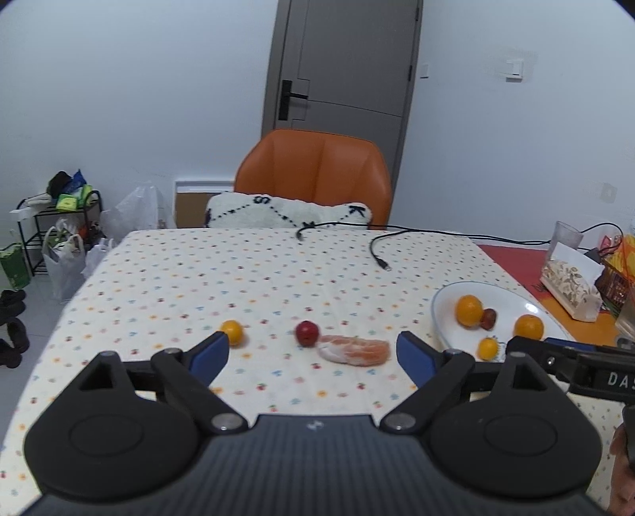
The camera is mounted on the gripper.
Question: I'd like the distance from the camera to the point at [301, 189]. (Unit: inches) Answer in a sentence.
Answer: From the lens, the point at [301, 189] is about 36.2 in away.

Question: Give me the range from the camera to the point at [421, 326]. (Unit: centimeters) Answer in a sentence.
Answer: In this image, the depth of the point at [421, 326] is roughly 33.4 cm.

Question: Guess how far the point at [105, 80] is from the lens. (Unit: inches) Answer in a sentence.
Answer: The z-distance from the camera to the point at [105, 80] is 44.1 in.

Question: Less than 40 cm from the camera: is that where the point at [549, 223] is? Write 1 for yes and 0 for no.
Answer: 0

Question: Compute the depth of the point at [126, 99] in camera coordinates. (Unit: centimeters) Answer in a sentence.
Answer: The distance between the lens and the point at [126, 99] is 122.5 cm.

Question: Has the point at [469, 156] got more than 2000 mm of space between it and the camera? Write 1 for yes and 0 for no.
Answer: 0

